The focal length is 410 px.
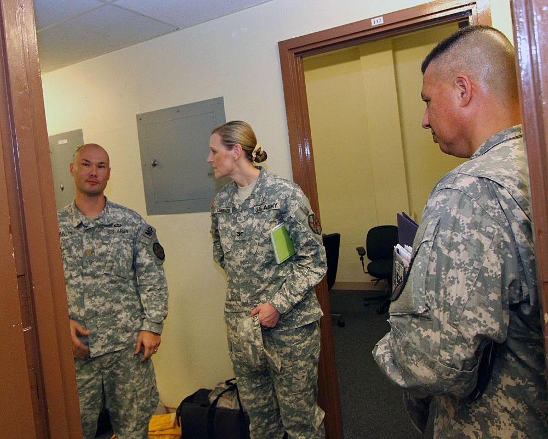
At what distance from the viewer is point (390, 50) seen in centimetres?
429

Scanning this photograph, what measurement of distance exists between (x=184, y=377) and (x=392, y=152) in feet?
10.3

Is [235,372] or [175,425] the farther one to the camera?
[175,425]

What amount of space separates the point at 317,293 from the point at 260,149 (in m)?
0.82

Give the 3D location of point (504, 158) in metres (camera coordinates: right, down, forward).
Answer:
(0.46, -0.12, 0.82)

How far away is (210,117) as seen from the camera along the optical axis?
2.44 metres

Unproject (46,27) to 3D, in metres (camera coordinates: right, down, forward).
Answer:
(-1.24, -1.04, 2.24)

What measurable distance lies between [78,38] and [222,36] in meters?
0.87

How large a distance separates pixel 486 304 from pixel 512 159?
286 millimetres

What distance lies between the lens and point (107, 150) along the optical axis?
2811mm

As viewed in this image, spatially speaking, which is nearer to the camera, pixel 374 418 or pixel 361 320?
pixel 374 418

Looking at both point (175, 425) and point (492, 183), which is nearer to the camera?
point (492, 183)

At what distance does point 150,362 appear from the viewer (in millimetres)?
2012

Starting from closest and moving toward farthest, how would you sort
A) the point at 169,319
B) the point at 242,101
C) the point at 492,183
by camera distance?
the point at 492,183, the point at 242,101, the point at 169,319

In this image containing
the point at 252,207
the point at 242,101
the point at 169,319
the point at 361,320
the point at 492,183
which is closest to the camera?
the point at 492,183

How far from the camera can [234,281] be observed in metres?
1.96

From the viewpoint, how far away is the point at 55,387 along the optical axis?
0.60 m

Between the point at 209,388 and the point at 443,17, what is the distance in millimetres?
2407

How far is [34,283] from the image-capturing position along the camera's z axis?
1.94 feet

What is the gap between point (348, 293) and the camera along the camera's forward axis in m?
4.92

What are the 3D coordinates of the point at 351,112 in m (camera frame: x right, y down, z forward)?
(0.88, -1.22, 4.70)

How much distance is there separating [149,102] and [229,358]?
1691mm

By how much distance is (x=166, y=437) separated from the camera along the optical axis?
231 cm
